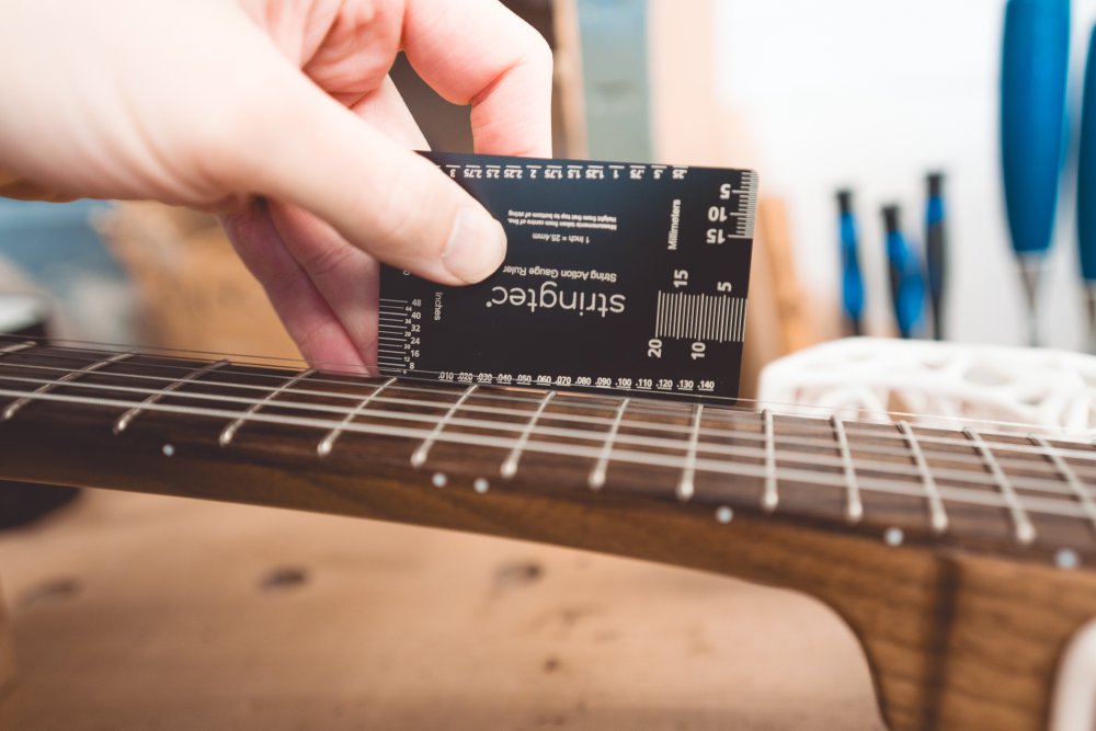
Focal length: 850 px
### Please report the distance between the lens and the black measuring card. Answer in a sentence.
The camera sees the black measuring card at a depth of 199mm.

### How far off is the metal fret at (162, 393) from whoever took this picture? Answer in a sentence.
The estimated depth of the metal fret at (162, 393) from the camera is 201mm.

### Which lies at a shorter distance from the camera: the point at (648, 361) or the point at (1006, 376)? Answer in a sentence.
Of the point at (648, 361) and the point at (1006, 376), the one in front from the camera's view is the point at (648, 361).

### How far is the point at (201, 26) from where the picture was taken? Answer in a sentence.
From where the picture was taken, the point at (201, 26) is about 182mm away.

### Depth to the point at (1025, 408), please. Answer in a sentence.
The distance between the lens and the point at (1025, 408) is 235mm.

